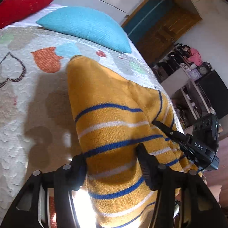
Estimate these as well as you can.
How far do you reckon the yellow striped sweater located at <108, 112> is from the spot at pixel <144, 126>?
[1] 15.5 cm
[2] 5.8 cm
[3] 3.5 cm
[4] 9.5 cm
2
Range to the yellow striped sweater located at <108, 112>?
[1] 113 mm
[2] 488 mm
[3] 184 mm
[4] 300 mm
1
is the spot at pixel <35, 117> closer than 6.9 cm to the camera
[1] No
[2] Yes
1
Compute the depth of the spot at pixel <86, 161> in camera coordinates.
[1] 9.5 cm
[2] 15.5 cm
1
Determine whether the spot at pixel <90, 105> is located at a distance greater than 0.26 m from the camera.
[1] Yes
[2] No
2
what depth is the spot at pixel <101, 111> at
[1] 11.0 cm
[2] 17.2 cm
1
